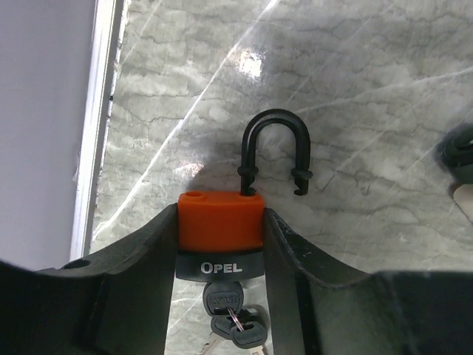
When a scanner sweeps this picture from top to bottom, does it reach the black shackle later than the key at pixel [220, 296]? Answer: no
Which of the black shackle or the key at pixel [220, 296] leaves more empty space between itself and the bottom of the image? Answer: the black shackle
